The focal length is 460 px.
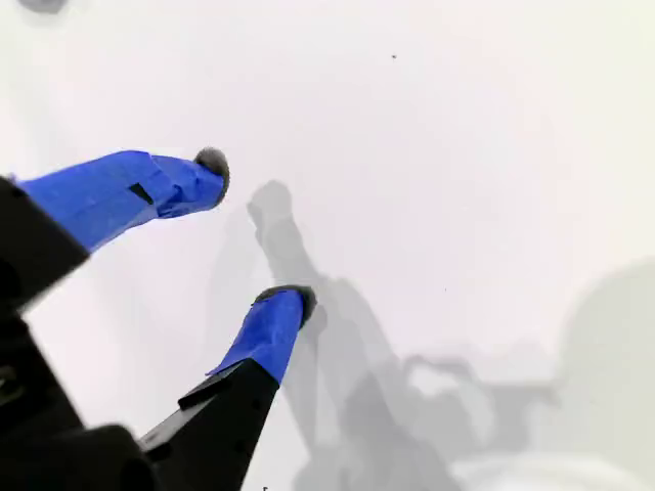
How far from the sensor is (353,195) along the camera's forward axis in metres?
0.149

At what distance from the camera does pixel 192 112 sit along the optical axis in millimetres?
188

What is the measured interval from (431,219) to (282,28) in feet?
0.273

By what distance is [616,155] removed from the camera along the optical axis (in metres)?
0.106

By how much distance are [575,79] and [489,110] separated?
21mm

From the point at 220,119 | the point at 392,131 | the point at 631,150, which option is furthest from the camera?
the point at 220,119

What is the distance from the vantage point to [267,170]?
6.62 inches

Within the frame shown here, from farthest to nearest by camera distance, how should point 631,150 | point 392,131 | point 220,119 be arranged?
point 220,119 > point 392,131 > point 631,150

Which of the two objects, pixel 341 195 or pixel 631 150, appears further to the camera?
pixel 341 195

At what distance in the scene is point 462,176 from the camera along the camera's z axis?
0.418 ft

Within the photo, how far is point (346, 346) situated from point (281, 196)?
0.188 feet

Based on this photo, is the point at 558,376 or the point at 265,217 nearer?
the point at 558,376

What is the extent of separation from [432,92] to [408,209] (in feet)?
0.110

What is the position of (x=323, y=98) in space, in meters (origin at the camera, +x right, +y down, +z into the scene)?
(-0.002, -0.048, 0.151)

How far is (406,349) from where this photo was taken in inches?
5.71

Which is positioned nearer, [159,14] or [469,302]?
[469,302]

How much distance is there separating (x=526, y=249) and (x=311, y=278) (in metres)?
0.073

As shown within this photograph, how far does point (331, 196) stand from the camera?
0.154 m

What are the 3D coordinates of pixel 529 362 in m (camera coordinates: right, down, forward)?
(0.053, 0.031, 0.123)

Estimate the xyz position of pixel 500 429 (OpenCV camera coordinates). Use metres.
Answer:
(0.048, 0.052, 0.131)

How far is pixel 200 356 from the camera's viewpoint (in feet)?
0.675

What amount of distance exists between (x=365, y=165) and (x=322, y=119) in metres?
0.022

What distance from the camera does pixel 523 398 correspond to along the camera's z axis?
0.126 meters
